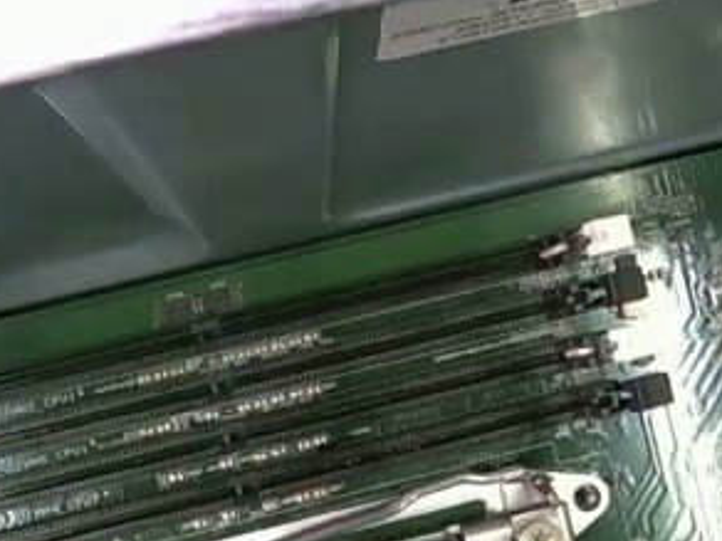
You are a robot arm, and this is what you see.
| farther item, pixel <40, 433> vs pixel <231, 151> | pixel <40, 433> |
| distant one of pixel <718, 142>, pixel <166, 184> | pixel <718, 142> |
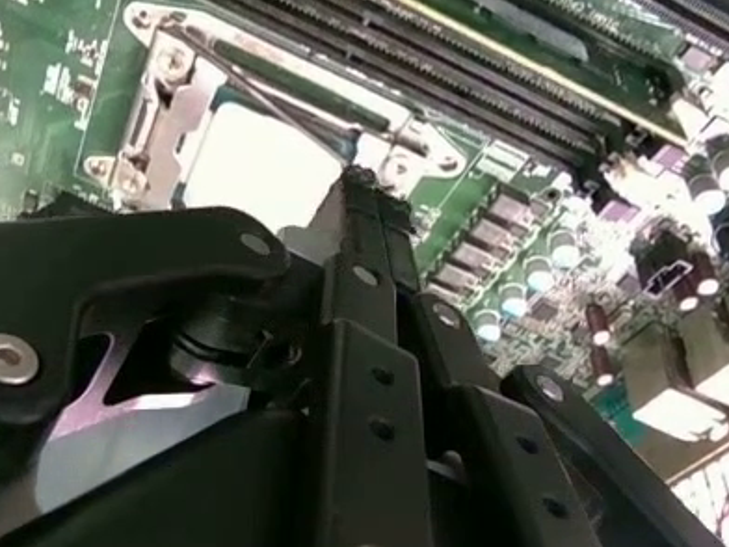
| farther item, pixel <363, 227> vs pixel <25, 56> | pixel <25, 56> |
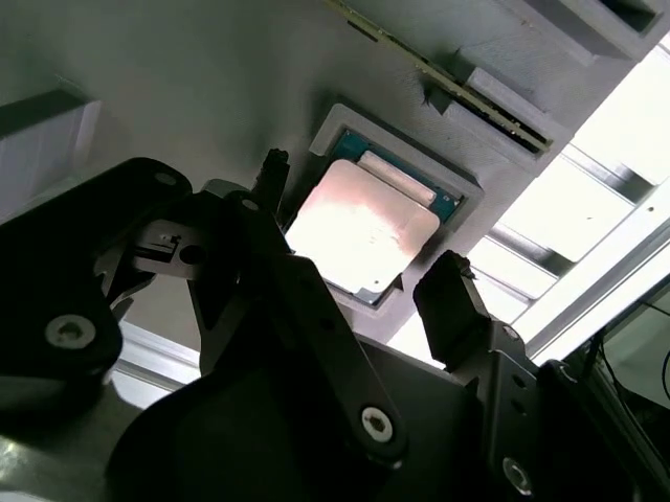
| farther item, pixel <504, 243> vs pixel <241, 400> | pixel <504, 243> |
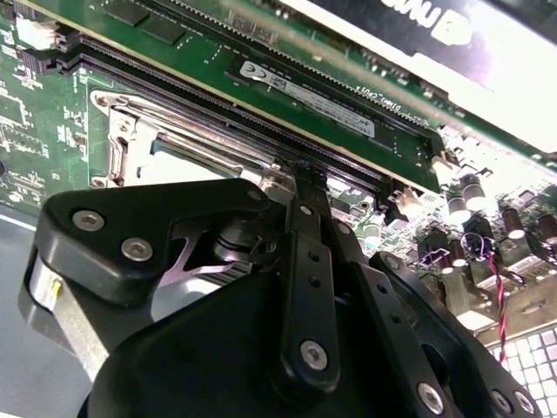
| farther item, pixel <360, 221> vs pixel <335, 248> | pixel <360, 221> |
